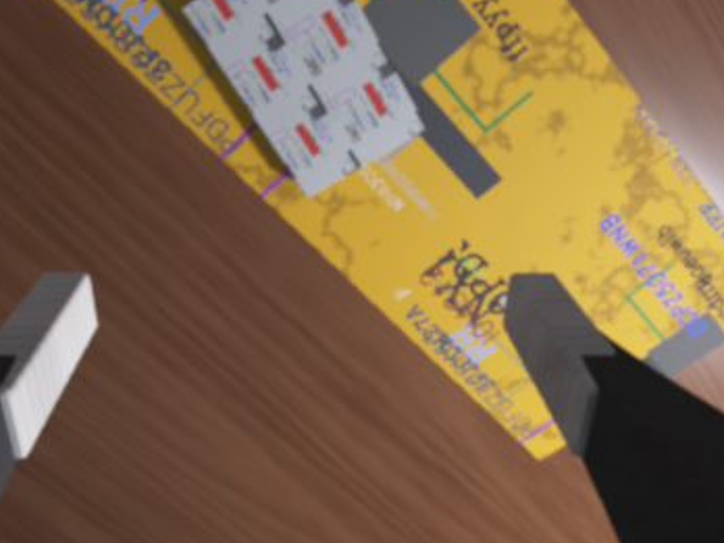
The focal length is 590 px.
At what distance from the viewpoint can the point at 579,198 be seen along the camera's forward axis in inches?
17.65

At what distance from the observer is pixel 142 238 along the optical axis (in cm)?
42.9

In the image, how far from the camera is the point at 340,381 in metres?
0.511

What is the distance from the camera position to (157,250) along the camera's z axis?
1.427ft

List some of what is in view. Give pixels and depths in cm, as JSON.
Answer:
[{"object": "box", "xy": [306, 61], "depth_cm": 35.5}]

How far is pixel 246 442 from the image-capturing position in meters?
0.533

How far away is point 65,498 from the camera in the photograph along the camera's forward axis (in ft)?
1.790

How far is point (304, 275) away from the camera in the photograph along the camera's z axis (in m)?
0.459

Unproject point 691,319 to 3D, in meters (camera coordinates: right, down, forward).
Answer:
(0.258, 0.034, 0.512)

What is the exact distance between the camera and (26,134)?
1.251 ft
